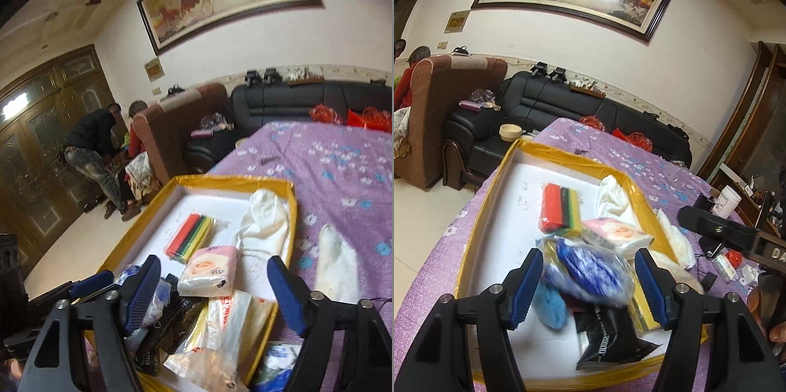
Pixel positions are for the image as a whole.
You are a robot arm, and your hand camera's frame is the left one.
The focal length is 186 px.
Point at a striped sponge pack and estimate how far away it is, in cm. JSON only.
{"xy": [190, 239], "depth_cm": 25.9}
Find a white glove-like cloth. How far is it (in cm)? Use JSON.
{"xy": [337, 265], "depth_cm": 16.3}
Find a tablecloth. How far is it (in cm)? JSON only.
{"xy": [352, 169], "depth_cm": 30.7}
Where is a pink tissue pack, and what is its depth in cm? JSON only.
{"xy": [207, 269], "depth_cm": 17.8}
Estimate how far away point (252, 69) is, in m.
1.322
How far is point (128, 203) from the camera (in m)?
1.884
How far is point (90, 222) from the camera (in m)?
2.129
